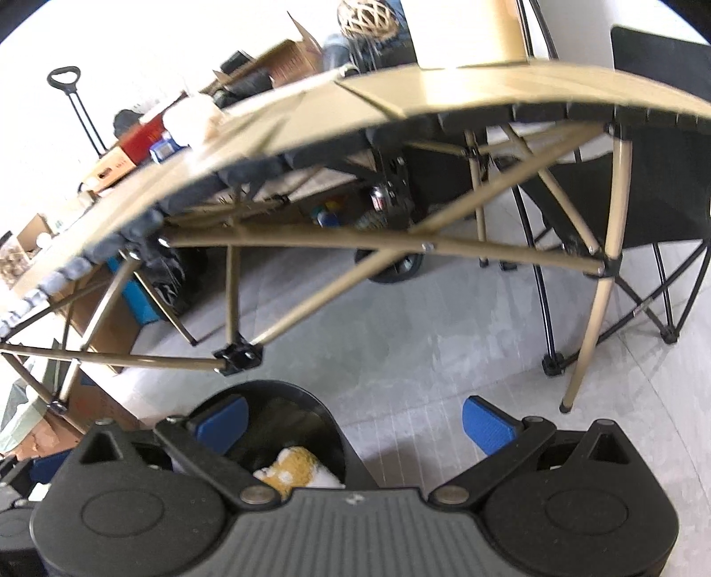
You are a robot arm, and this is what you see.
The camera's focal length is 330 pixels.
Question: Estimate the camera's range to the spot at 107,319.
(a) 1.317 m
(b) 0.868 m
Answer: (b)

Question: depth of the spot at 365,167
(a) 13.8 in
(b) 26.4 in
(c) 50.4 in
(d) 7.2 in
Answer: (b)

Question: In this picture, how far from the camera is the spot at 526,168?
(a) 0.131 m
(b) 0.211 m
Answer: (b)

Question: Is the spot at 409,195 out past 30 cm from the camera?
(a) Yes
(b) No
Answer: (a)

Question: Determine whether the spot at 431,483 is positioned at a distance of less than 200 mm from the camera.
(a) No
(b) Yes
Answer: (a)

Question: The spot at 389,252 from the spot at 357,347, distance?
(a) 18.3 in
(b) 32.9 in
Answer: (a)

